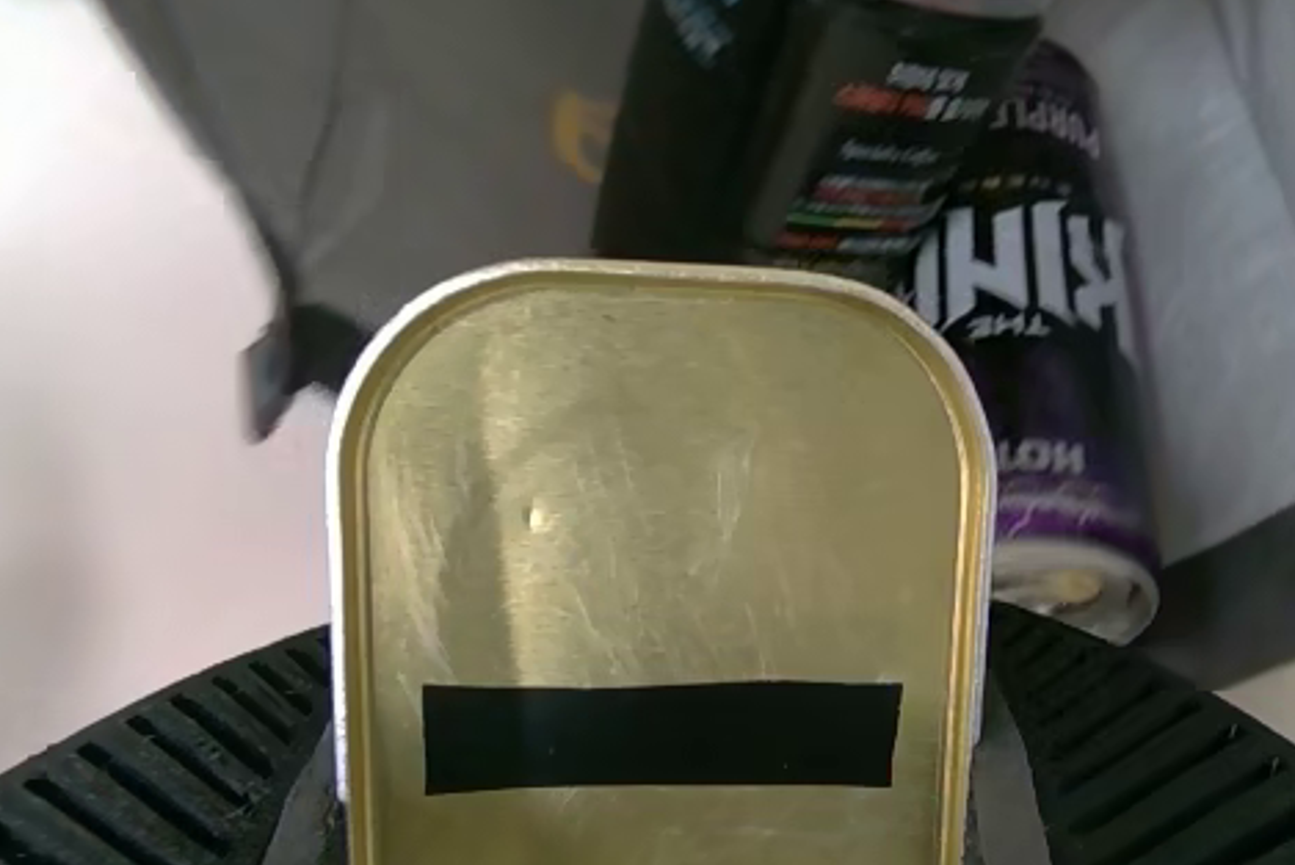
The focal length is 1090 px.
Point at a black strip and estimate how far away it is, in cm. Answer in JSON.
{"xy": [763, 736], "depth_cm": 9.5}
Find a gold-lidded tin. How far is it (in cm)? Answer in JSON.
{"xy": [664, 515], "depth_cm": 9.2}
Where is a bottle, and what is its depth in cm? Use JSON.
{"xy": [829, 48], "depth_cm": 18.2}
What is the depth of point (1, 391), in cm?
32.0
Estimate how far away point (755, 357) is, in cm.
9.1
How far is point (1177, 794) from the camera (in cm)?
8.4
